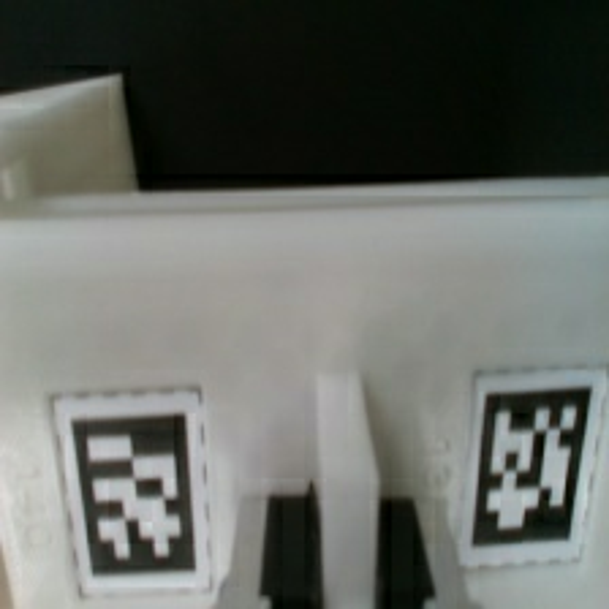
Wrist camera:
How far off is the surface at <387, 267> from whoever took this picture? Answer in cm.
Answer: I'd say 6.9 cm.
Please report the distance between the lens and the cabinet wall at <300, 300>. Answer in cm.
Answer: Depth: 7.0 cm.
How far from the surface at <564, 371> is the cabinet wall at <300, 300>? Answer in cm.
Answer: Best guess: 4.6 cm.
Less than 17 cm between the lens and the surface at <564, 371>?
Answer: yes
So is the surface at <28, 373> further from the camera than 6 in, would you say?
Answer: no
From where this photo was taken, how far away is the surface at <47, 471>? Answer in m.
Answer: 0.076 m from the camera.
